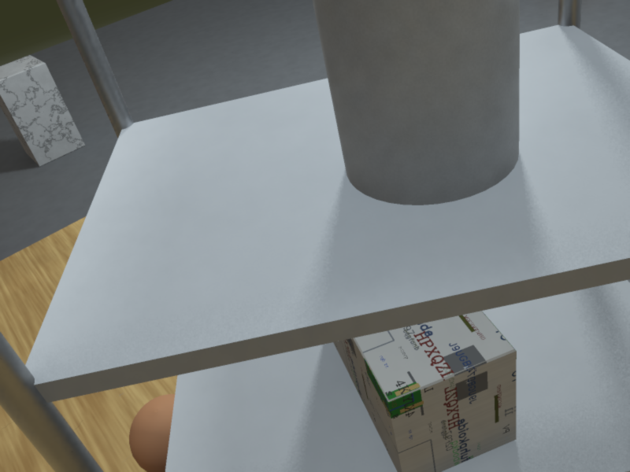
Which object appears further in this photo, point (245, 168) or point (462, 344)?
point (245, 168)

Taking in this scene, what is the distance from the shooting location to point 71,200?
2327mm

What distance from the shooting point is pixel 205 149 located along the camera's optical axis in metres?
0.336

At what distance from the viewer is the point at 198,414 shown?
0.360 m

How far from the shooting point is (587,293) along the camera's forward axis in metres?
0.375

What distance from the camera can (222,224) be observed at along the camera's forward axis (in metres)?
0.269

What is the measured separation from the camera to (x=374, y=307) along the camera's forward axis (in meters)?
0.207

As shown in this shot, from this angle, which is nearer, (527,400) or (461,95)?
(461,95)

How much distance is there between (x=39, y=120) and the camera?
2.583 m

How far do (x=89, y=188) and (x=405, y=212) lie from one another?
2.347m

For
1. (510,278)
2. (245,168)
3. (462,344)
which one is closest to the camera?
(510,278)

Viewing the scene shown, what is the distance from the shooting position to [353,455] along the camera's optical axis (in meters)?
0.317

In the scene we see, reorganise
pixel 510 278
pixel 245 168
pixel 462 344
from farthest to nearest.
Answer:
1. pixel 245 168
2. pixel 462 344
3. pixel 510 278

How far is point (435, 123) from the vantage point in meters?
0.227

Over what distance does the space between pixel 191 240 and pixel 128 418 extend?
365mm

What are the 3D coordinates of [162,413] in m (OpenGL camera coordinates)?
(-0.123, -0.143, -0.472)

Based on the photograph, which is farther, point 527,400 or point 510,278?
point 527,400

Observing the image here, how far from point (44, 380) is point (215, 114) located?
21.2 cm

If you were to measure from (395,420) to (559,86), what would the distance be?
19.4 cm

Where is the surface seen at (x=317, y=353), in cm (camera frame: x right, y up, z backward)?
(0.2, -7.6, -38.0)

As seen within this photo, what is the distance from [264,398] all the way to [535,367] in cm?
16.1

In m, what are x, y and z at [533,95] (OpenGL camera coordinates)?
(0.115, 0.074, -0.309)

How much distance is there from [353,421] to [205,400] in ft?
0.319
